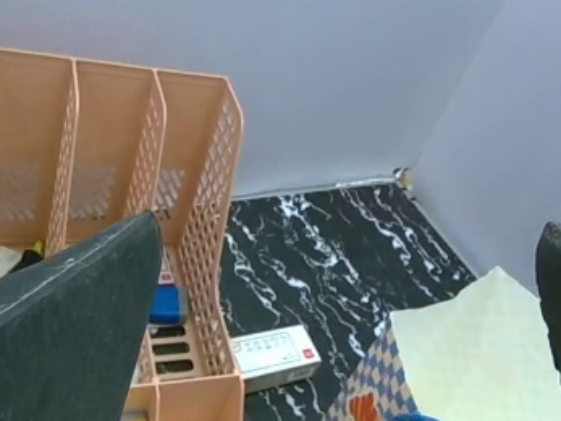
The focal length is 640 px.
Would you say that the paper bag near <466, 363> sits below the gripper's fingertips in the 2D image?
Yes

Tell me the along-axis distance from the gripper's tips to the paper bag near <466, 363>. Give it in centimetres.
About 11.7 centimetres

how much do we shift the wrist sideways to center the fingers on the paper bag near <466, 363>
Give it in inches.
3.7 inches right

